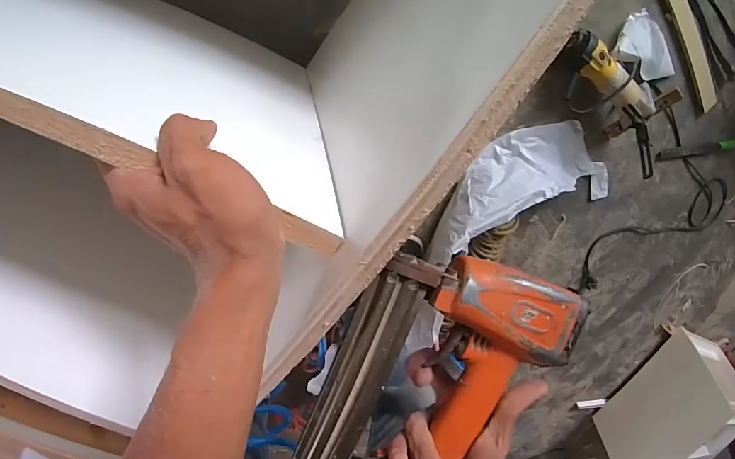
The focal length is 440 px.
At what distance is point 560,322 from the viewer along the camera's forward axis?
290mm

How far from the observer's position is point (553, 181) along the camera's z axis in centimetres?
77.3

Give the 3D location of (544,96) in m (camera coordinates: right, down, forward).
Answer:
(0.333, -0.249, 0.741)

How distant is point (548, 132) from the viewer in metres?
0.796

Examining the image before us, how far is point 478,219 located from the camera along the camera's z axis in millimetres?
754

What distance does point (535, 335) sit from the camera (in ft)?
0.951

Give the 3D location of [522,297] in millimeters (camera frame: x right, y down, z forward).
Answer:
(108, 44, 287)

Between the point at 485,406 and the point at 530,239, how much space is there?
0.703 meters

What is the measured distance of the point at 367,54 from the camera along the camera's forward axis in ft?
1.727

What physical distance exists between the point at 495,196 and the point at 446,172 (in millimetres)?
567

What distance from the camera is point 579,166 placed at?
2.792 ft

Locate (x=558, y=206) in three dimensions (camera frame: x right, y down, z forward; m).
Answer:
(0.420, -0.059, 0.899)

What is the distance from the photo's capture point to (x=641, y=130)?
69.5cm

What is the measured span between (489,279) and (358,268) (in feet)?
0.307

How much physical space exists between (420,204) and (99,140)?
180 mm

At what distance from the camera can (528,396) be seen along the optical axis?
0.977 ft
